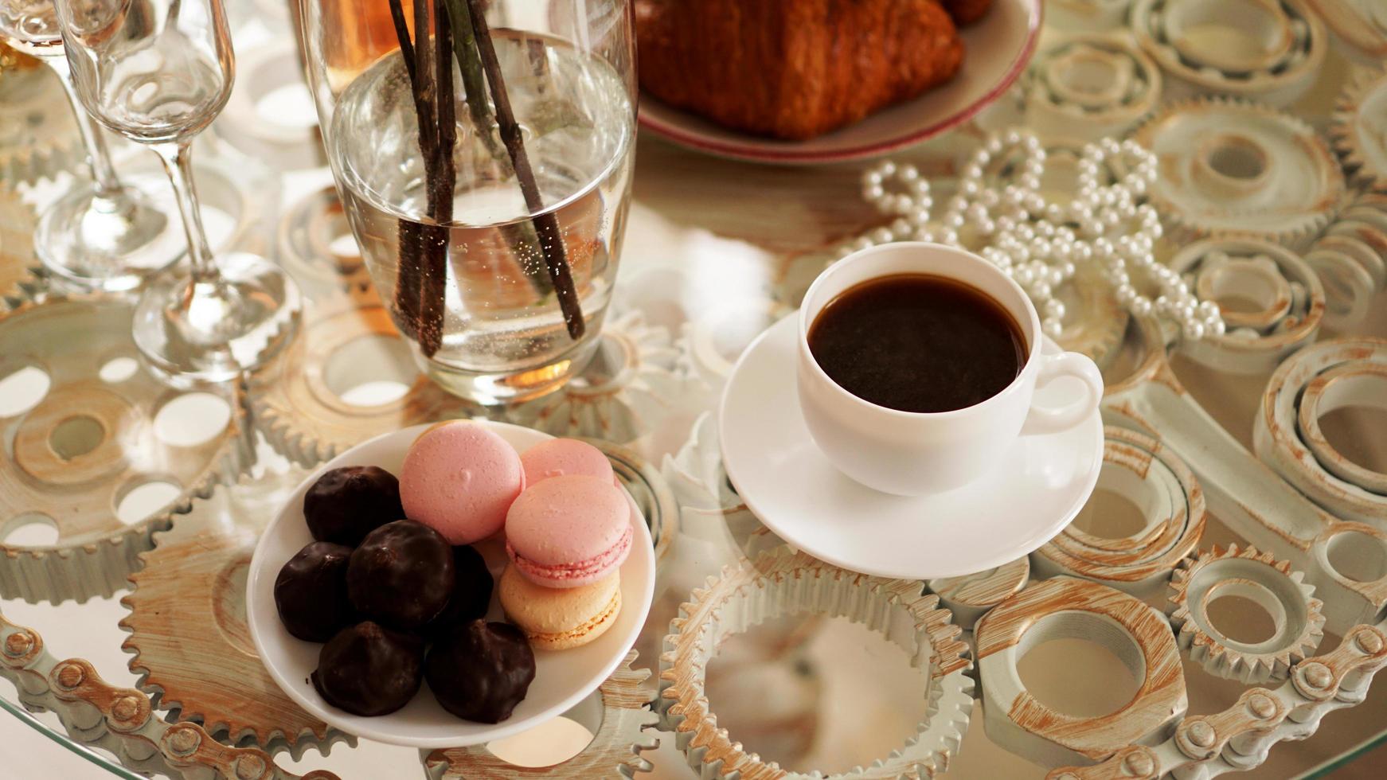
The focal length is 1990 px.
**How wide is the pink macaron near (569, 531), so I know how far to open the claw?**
5 cm

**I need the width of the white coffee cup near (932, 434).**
9 cm

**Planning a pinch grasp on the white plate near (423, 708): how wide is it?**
14 cm

